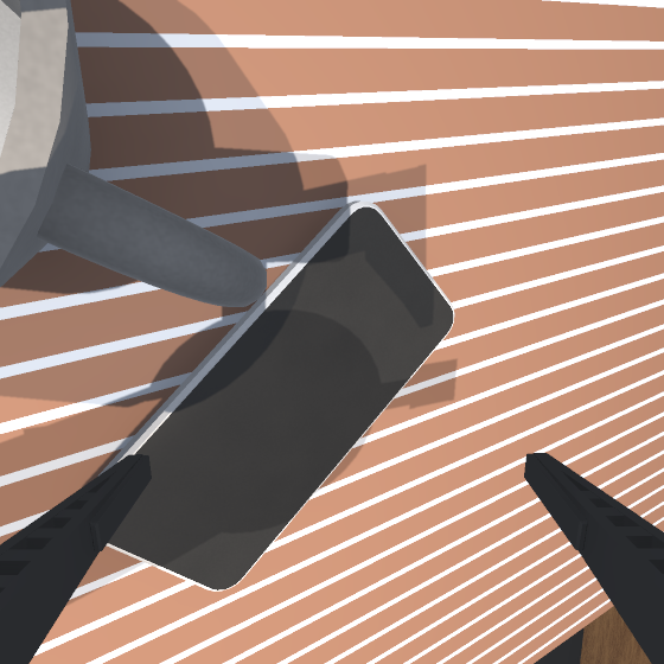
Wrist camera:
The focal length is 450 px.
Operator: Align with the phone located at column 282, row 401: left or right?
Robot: Left, no doubt.
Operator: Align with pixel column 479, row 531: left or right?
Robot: Right, no doubt.
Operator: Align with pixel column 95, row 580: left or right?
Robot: Left, no doubt.
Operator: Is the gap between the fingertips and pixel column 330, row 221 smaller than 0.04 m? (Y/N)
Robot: N
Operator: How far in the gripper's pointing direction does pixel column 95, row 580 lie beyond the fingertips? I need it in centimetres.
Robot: Looks like 2.1 cm.
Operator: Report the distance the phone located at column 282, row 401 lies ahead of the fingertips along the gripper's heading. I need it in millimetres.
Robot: Still 44 mm.
